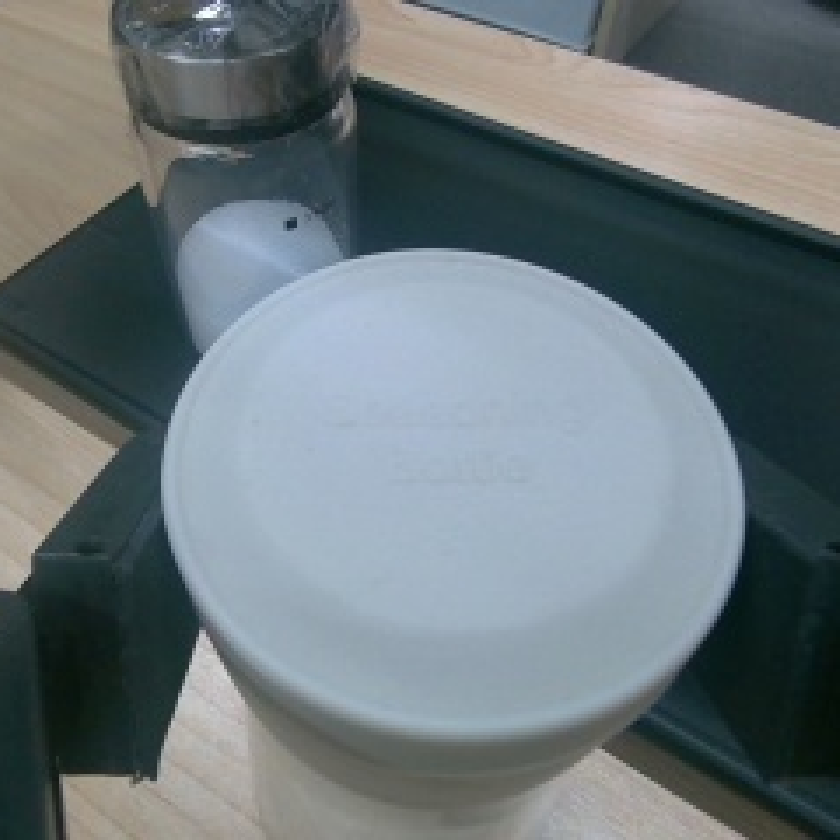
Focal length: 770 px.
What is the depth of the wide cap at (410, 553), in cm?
8.0
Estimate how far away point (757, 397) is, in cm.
31.5
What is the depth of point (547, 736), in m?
0.065
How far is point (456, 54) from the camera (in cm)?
51.8
